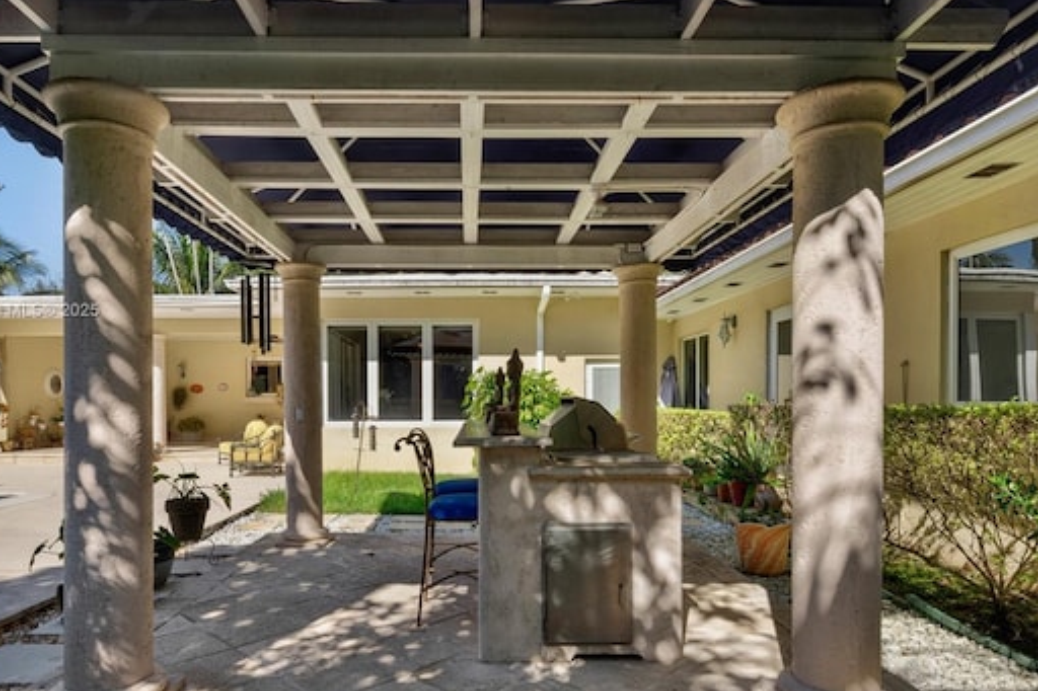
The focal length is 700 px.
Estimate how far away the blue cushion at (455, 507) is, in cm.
443.0
